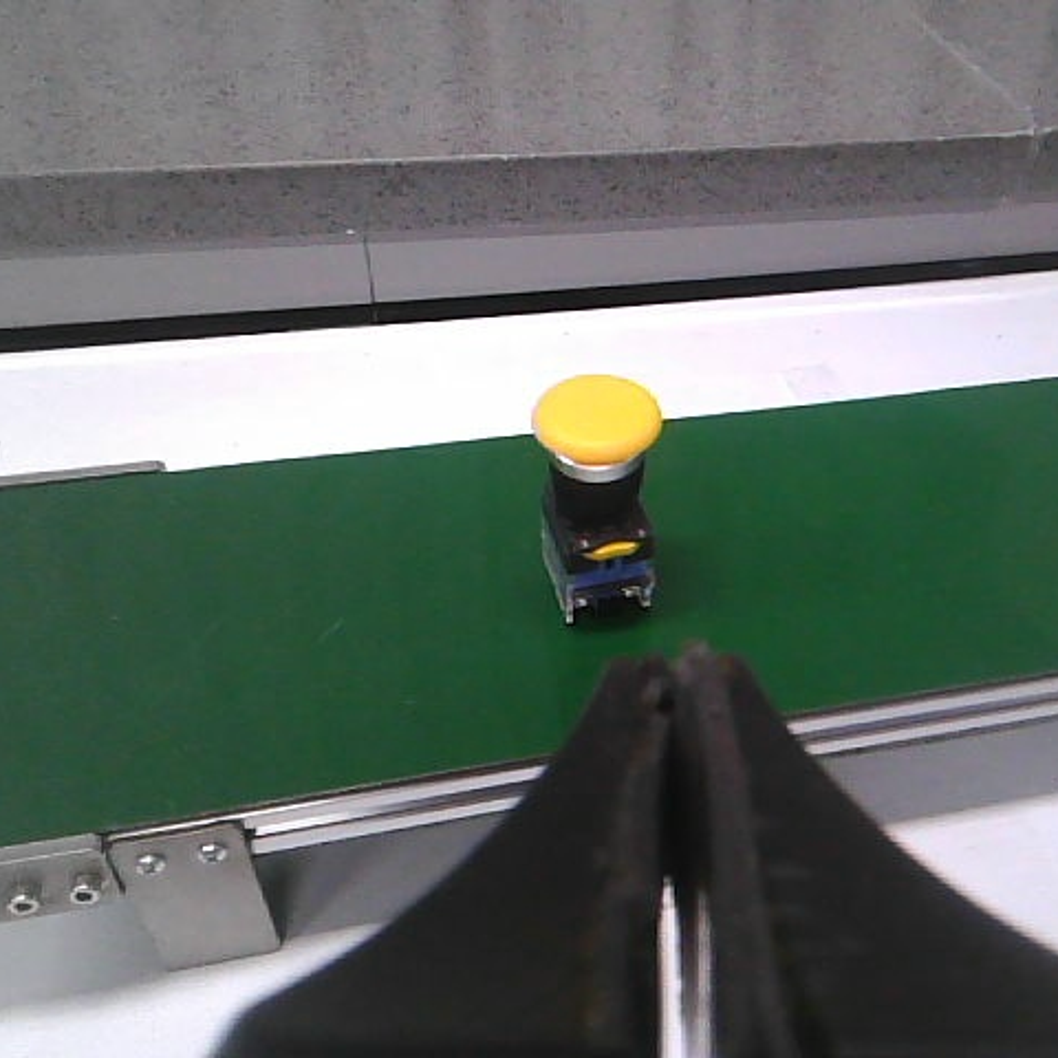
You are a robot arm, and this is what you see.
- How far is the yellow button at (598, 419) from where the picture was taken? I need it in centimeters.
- About 31.0 cm.
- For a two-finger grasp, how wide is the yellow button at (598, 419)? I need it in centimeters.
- 3.6 cm, roughly.
